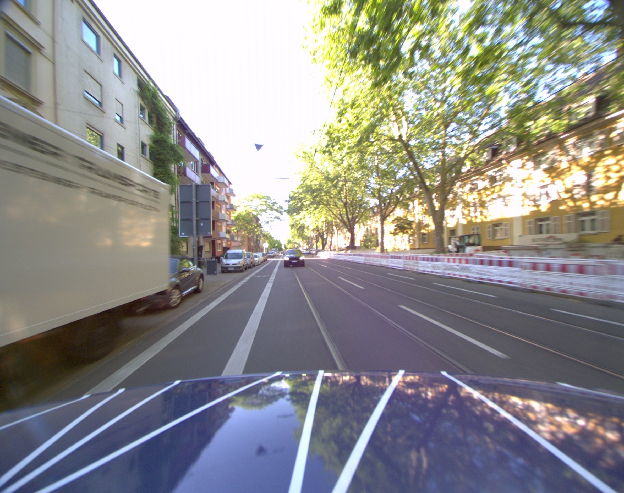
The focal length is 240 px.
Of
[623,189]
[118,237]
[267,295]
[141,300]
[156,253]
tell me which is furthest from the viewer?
[623,189]

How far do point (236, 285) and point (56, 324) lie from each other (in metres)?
9.22

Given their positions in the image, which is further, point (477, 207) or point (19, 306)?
point (477, 207)

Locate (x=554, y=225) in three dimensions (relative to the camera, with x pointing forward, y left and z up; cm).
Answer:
(1939, -2065, 178)

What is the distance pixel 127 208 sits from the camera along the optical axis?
4282 millimetres

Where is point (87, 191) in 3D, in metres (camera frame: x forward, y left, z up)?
(3.46, 3.09, 0.76)

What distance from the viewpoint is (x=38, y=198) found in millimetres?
2787

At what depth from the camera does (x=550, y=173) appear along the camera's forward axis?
19.7m

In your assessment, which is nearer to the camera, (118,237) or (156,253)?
(118,237)

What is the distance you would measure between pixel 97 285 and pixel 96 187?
1.41 meters

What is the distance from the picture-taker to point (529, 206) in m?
21.5

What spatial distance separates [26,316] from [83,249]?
3.35 ft

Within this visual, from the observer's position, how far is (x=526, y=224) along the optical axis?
21.8m

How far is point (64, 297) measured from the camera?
10.1 ft

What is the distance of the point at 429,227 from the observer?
37366mm

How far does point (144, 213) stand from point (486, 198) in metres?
32.1

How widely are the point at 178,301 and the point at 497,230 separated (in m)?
31.7

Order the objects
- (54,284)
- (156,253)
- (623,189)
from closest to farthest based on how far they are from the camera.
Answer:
(54,284)
(156,253)
(623,189)

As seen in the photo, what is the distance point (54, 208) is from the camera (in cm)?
298

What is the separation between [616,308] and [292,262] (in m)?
18.7

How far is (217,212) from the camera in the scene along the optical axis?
3362 cm

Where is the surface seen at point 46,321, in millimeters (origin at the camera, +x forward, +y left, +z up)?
(2853, 3033, -865)

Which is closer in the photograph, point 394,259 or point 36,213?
point 36,213
